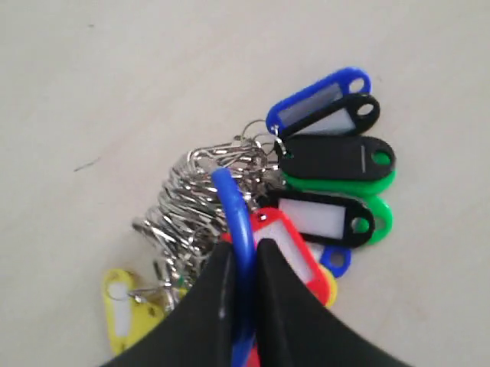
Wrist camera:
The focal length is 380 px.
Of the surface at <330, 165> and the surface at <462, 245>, the surface at <330, 165> is higher.
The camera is 0.172 m above the table.
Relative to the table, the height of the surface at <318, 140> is 0.020 m.
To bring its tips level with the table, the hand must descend 0.060 m.
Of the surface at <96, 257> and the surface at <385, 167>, the surface at <96, 257> is lower.
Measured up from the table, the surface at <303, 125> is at 0.017 m.
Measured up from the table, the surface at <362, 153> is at 0.022 m.
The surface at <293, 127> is 0.017 m above the table.
